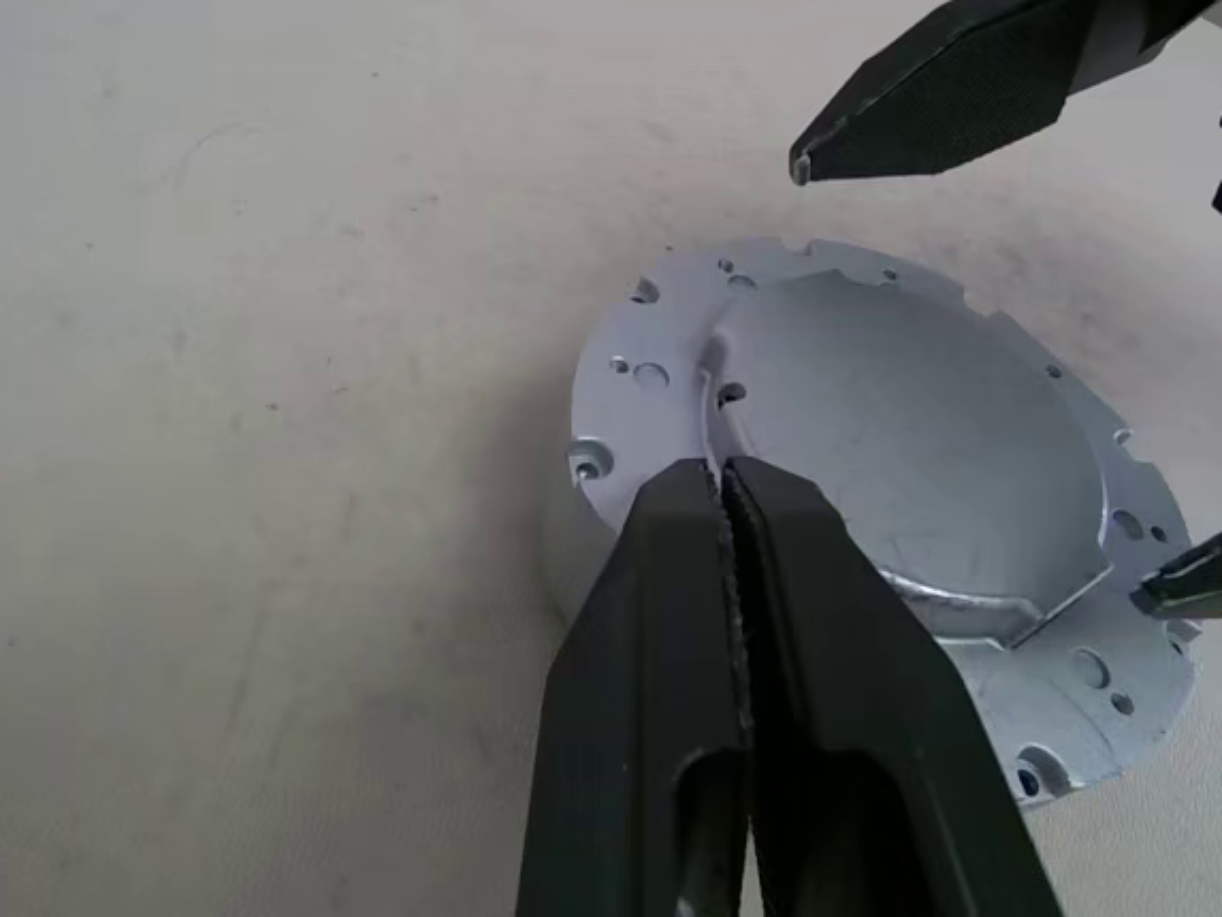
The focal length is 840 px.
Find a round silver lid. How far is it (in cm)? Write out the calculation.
Location: (911, 438)
Edges: (621, 302), (1194, 678)
Apparent size = √((1194 - 621)² + (678 - 302)²) = 685 px
Actual size ≈ 9.4 cm
Depth = focal length × actual size / apparent size = 840 × 9.4 / 685 = 11.5 cm
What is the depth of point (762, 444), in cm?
11.1
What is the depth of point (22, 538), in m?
0.11
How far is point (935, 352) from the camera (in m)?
0.13
